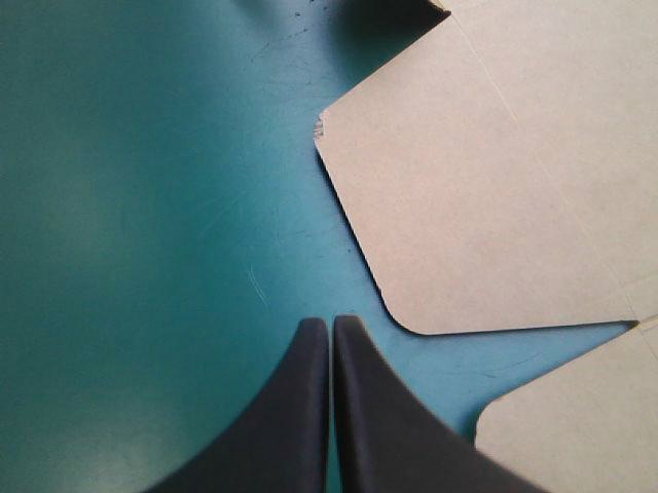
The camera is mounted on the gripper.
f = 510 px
| the point at [68, 78] range from camera (millimetres) | 281 |
| the point at [559, 409]/the point at [354, 69] farther from lens | point at [354, 69] |
| camera-to-point at [148, 143] distance (millimetres) | 262 |
| point-to-point distance the point at [148, 143]–the point at [428, 428] (millimetres) | 228 |
| camera range to the point at [84, 70] (millimetres) | 282 |
